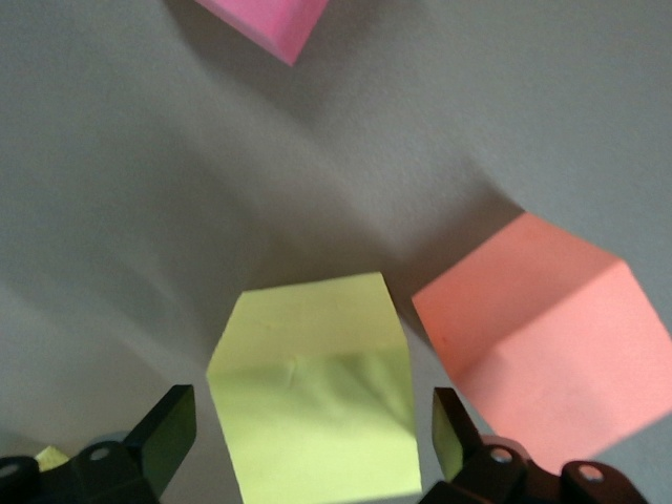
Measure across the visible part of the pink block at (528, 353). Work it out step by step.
Physical span ~ 5.9 cm
Edges: (464, 393), (639, 287)
Span in pixels = sqrt((639 - 464)**2 + (393 - 287)**2) = 205 px
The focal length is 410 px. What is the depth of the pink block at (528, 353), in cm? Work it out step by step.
Depth = focal length * physical span / span in pixels = 410 * 5.9 / 205 = 11.8 cm
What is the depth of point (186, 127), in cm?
15.4
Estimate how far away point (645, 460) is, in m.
0.217
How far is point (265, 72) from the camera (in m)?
0.149
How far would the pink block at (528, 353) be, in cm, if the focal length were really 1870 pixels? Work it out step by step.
Depth = focal length * physical span / span in pixels = 1870 * 5.9 / 205 = 53.8 cm
